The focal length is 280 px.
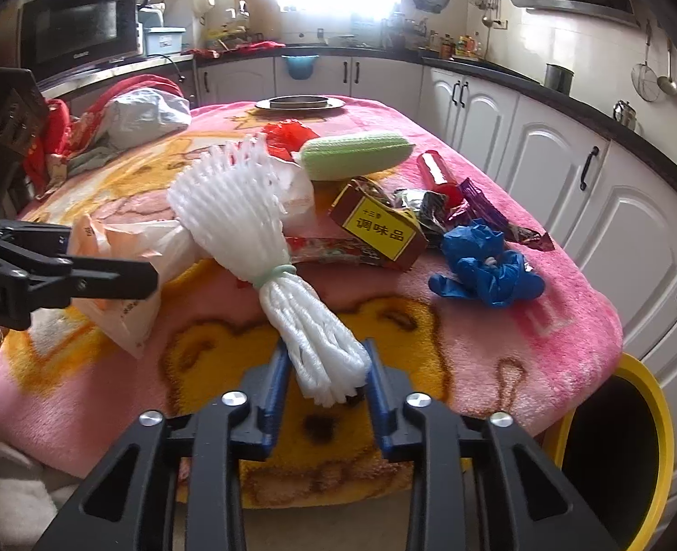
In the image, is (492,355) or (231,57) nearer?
(492,355)

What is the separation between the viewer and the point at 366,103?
59.1cm

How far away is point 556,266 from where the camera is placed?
0.202m

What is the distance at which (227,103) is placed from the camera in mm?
1267

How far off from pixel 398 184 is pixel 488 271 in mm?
152

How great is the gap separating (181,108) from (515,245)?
68.7cm

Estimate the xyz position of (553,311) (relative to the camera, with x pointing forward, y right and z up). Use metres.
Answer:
(0.165, 0.163, -0.027)

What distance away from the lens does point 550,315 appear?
162 millimetres

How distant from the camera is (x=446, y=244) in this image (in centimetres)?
17.0

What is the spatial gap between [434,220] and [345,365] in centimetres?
14.8

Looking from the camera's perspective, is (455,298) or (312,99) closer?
(455,298)

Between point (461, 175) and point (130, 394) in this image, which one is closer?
point (130, 394)

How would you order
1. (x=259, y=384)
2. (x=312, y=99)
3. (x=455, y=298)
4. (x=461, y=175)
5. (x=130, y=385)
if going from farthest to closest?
(x=312, y=99), (x=461, y=175), (x=455, y=298), (x=130, y=385), (x=259, y=384)

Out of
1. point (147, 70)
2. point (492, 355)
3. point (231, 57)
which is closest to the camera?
point (492, 355)

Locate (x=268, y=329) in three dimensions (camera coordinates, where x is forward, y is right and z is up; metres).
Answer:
(0.145, -0.037, -0.029)

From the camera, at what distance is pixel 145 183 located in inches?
10.62

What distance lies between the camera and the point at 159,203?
235mm

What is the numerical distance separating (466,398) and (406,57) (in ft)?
5.550

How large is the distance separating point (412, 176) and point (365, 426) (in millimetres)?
266

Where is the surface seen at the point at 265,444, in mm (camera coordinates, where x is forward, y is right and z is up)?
(64, -19, -45)

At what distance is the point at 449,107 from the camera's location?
3.633 ft

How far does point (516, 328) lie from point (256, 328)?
159mm

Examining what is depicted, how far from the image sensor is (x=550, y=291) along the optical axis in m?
0.180
